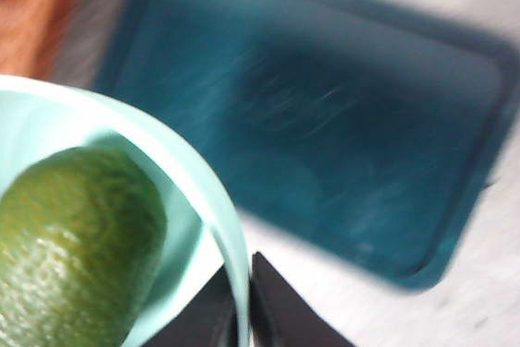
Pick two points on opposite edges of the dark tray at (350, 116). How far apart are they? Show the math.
True size ≈ 26.1 cm
Opposite edges: (119, 25), (486, 177)
Size in the image = √((486 − 119)² + (177 − 25)²) = 397 px
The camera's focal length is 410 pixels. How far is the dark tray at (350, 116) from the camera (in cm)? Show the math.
Distance = focal length × true size ÷ size in the image = 410 × 26.1 ÷ 397 = 27.0 cm
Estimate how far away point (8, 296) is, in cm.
11.1
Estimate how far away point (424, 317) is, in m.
0.261
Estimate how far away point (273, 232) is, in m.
0.279
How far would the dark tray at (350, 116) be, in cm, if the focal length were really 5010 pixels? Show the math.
Distance = focal length × true size ÷ size in the image = 5010 × 26.1 ÷ 397 = 329.4 cm
